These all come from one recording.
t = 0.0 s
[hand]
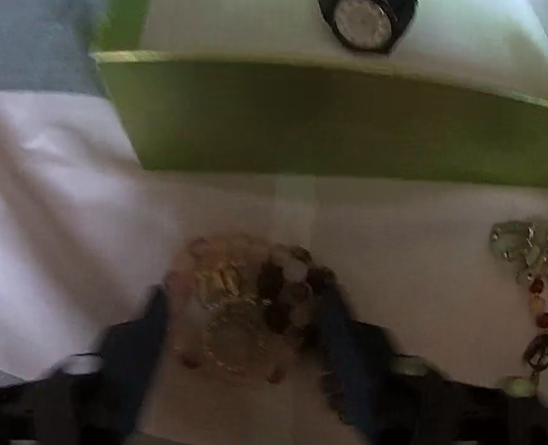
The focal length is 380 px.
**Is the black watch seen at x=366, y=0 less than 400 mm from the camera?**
yes

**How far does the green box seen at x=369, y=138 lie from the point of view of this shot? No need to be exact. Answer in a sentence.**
In camera coordinates, the green box seen at x=369, y=138 has a depth of 122 mm.

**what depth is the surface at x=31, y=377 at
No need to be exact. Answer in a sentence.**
The surface at x=31, y=377 has a depth from the camera of 117 mm.

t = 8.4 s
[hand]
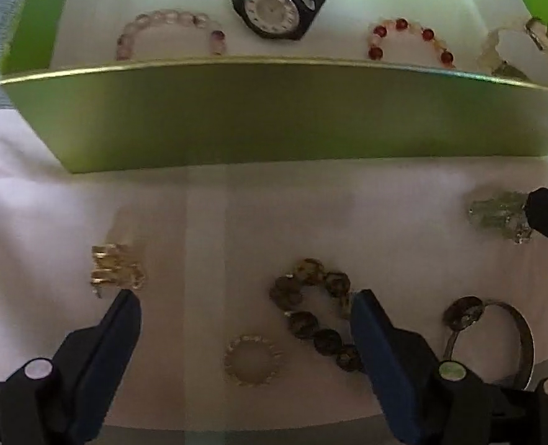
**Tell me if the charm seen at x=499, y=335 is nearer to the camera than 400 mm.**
yes

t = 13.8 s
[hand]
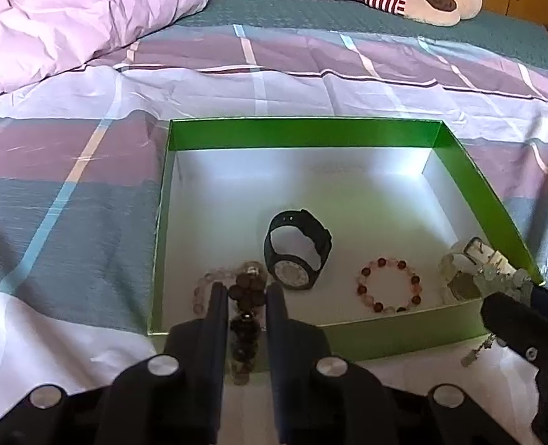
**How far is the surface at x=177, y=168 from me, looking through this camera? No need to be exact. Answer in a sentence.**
The surface at x=177, y=168 has a depth from the camera of 346 mm.

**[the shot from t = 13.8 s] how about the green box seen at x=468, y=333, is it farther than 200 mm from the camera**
yes

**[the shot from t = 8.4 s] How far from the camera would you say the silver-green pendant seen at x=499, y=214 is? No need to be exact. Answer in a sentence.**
The silver-green pendant seen at x=499, y=214 is at a depth of 173 mm.

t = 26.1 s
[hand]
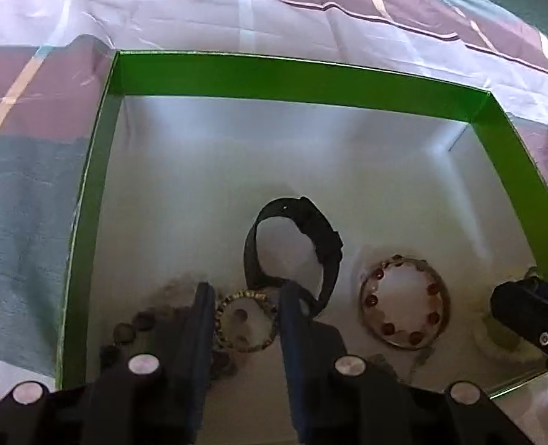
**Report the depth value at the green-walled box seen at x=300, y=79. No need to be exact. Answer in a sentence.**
The green-walled box seen at x=300, y=79 sits 230 mm from the camera.

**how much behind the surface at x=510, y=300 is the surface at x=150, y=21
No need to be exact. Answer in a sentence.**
Along the optical axis, the surface at x=150, y=21 is offset behind the surface at x=510, y=300 by 193 mm.

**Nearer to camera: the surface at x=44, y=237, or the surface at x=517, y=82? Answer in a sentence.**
Comparing how far the surface at x=44, y=237 and the surface at x=517, y=82 are from the camera, the nearer is the surface at x=44, y=237.

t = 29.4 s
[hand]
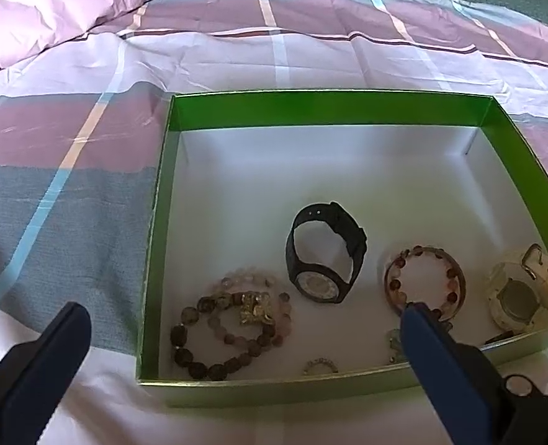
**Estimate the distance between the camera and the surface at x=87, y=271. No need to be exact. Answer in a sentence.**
The surface at x=87, y=271 lies at roughly 257 mm from the camera.

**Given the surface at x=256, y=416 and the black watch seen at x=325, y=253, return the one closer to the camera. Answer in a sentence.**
Looking at the surface at x=256, y=416 and the black watch seen at x=325, y=253, what sits nearer the lens is the surface at x=256, y=416.

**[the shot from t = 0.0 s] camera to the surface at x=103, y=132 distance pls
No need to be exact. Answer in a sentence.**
From where the picture was taken, the surface at x=103, y=132 is about 144 mm away.

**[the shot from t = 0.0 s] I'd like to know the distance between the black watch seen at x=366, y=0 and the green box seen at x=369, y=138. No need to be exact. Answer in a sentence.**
The distance from the black watch seen at x=366, y=0 to the green box seen at x=369, y=138 is 76 mm.

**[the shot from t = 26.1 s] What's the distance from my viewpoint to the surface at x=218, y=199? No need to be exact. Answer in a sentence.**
In camera coordinates, the surface at x=218, y=199 has a depth of 240 mm.

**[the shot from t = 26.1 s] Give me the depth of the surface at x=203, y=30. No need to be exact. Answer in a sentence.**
The camera is separated from the surface at x=203, y=30 by 346 mm.

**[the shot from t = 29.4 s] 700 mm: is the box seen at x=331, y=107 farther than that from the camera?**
no

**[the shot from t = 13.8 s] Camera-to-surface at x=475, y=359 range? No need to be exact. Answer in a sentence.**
From the lens, the surface at x=475, y=359 is about 264 mm away.

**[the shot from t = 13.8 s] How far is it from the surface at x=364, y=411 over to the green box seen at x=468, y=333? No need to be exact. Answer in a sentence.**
The actual distance between the surface at x=364, y=411 and the green box seen at x=468, y=333 is close to 249 mm.

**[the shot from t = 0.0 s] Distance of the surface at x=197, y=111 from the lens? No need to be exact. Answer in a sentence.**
The z-distance from the camera to the surface at x=197, y=111 is 103 mm.

